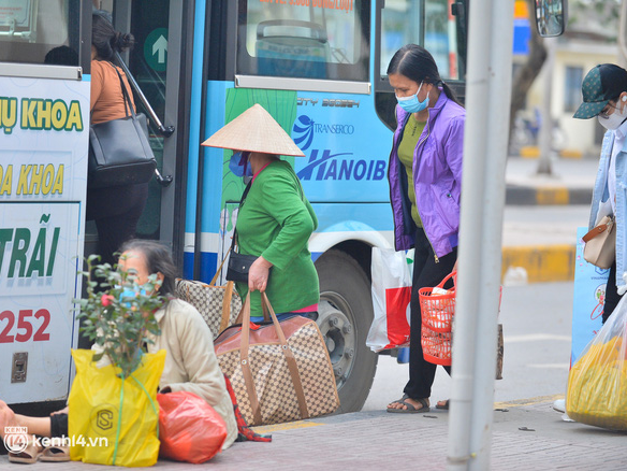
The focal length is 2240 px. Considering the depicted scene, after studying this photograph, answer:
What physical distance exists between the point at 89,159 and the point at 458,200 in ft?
6.51

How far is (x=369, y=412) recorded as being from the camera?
479 inches

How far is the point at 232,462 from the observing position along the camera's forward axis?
30.6 feet

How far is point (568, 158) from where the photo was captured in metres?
79.3

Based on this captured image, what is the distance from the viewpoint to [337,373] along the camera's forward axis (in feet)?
42.4

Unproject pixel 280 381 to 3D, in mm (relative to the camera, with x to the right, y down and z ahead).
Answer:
(-158, 703, 10828)

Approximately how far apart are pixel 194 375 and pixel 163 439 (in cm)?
39

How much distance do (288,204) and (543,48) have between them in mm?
26029

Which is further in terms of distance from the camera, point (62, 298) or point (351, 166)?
point (351, 166)

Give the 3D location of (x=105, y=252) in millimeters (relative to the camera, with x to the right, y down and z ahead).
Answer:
(-1077, 86, 11607)

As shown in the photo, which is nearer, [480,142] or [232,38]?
[480,142]

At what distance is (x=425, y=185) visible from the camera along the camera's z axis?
38.1 feet

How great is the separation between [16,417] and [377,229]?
4429 mm

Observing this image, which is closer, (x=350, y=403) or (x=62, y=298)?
(x=62, y=298)

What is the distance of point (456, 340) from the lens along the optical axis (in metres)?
7.89

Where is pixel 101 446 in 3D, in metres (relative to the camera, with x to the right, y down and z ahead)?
(-0.84, 0.84, 8.92)

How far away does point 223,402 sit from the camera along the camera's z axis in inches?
380

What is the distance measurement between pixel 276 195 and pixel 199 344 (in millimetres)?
1671

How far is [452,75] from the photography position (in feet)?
48.7

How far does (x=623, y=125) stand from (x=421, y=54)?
3.74ft

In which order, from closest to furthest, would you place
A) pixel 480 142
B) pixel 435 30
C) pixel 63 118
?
pixel 480 142 → pixel 63 118 → pixel 435 30

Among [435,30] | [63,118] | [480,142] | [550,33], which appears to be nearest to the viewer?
[480,142]

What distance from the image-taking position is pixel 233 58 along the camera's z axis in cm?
1167
